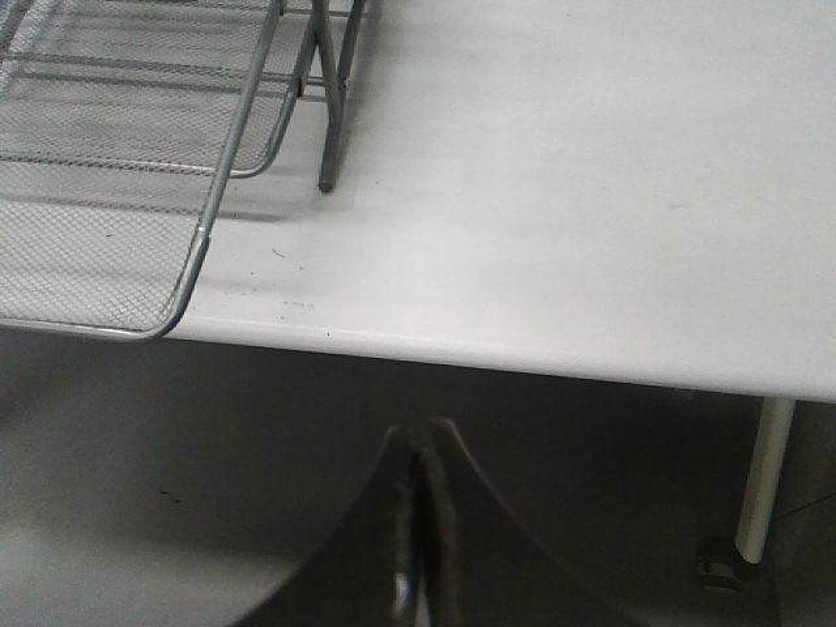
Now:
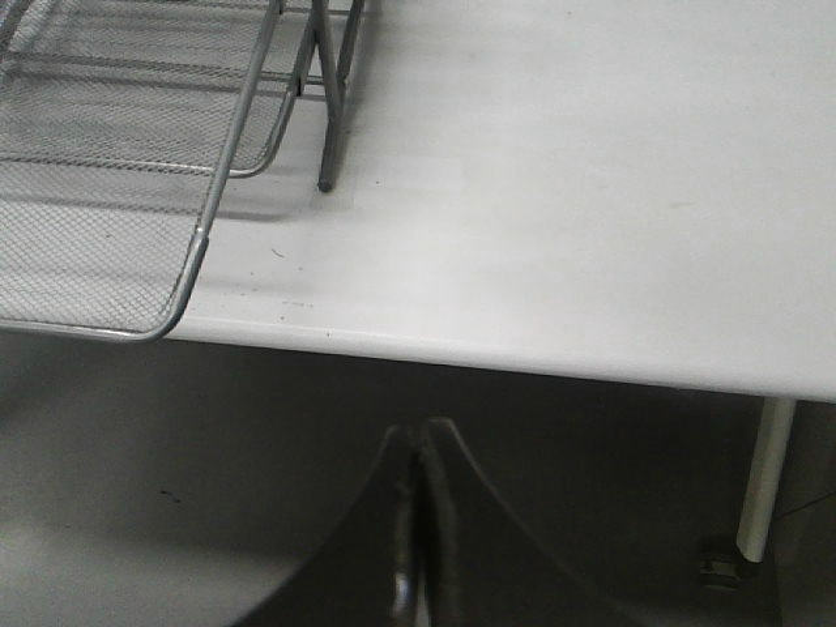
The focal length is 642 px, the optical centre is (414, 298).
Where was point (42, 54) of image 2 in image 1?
[43, 54]
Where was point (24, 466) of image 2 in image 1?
[24, 466]
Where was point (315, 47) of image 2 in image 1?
[315, 48]
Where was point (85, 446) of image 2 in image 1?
[85, 446]
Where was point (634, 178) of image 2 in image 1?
[633, 179]
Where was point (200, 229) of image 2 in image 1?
[201, 228]
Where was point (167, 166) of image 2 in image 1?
[168, 166]
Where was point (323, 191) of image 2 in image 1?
[323, 191]
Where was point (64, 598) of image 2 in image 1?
[64, 598]
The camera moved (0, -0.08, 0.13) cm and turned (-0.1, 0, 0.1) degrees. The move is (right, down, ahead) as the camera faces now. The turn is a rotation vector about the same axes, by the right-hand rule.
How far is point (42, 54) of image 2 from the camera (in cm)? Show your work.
In image 1: (43, 54)
Lens distortion: small
With the camera's turn undone = (43, 54) rotated by (0.1, 0, -0.1) degrees = (42, 53)
Parallax in y = 53 - 54 = -1 px, too small to triangulate
Depth by eye ≈ 52.1 cm
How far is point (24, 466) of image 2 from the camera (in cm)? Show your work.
In image 1: (24, 466)
Lens distortion: small
With the camera's turn undone = (24, 466) rotated by (0.1, 0, -0.1) degrees = (24, 465)
Parallax in y = 465 - 466 = -1 px, too small to triangulate
Depth by eye ≈ 110.5 cm
